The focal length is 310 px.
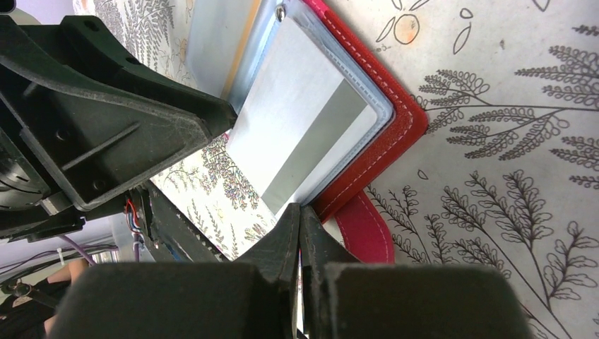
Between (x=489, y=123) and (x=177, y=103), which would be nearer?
(x=489, y=123)

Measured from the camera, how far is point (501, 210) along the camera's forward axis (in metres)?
0.089

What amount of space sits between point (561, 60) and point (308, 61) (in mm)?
79

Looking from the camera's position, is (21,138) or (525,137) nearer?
(525,137)

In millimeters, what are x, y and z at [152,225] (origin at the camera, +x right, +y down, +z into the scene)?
(-200, 70, 405)

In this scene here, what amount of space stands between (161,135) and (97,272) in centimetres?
12.3

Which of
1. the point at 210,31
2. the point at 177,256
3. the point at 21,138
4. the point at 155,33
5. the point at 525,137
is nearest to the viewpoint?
the point at 525,137

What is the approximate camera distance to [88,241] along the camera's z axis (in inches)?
28.74

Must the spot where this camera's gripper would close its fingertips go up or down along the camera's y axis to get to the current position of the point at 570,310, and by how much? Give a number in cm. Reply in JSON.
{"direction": "down", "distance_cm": 1.9}

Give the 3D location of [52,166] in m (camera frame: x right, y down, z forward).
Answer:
(-0.125, -0.003, 0.151)

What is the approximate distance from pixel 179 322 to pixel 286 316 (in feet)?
0.092

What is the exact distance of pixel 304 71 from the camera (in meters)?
0.124

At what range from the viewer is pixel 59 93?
5.88 inches

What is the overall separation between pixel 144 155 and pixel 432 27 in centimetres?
13.7

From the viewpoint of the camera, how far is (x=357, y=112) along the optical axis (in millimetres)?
111

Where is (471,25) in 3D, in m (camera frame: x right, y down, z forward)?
(0.048, -0.042, 0.085)

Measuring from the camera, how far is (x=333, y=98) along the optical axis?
117 millimetres

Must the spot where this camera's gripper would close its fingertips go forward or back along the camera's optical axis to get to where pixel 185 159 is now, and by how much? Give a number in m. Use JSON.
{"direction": "forward", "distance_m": 0.126}

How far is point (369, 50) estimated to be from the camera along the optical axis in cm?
11.1

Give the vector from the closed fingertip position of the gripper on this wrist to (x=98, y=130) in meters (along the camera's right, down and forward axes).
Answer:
(-0.102, -0.040, 0.002)

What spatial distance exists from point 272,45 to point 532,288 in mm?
129

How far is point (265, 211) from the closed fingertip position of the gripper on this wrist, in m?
0.047

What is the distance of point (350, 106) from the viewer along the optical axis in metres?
0.112

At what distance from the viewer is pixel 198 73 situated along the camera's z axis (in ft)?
0.720

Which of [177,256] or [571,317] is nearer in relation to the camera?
[571,317]

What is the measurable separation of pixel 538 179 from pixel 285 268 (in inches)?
2.79

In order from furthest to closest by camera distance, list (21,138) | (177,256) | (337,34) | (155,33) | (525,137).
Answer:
(177,256) → (155,33) → (21,138) → (337,34) → (525,137)
